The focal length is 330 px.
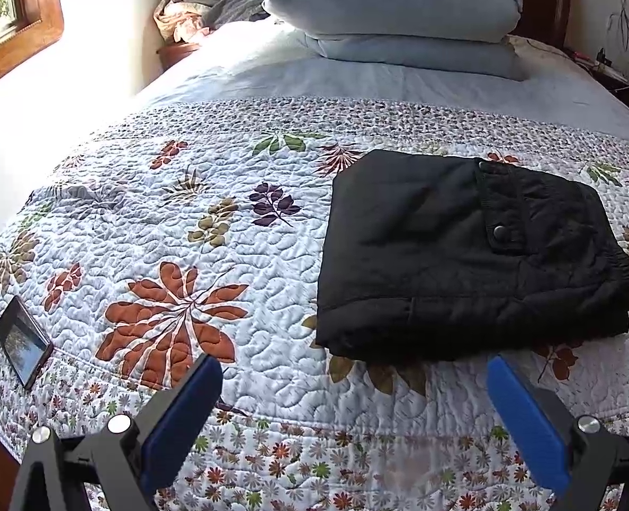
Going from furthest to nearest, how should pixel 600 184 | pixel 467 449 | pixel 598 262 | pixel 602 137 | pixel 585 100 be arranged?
pixel 585 100 > pixel 602 137 > pixel 600 184 > pixel 598 262 > pixel 467 449

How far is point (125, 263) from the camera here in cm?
35.1

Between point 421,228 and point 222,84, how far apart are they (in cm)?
72.9

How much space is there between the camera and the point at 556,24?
3.482 feet

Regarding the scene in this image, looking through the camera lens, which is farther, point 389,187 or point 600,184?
point 600,184

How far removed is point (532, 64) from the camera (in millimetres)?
839

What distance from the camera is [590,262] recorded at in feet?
0.77

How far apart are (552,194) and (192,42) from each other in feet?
5.79

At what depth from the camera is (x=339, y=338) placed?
0.24 m

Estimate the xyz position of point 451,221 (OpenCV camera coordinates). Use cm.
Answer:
(12.6, -3.3, 28.2)

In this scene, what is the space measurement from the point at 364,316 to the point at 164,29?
188.9cm

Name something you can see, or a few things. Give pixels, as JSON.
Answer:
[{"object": "phone", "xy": [24, 341]}]

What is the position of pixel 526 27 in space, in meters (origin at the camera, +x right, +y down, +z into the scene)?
(1.074, -1.253, 1.142)

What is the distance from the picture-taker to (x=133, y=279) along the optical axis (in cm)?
33.5

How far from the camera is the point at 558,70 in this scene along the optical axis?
0.83 m

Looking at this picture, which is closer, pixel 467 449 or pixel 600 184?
pixel 467 449

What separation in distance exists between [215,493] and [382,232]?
0.26 meters

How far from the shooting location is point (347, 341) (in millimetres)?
237
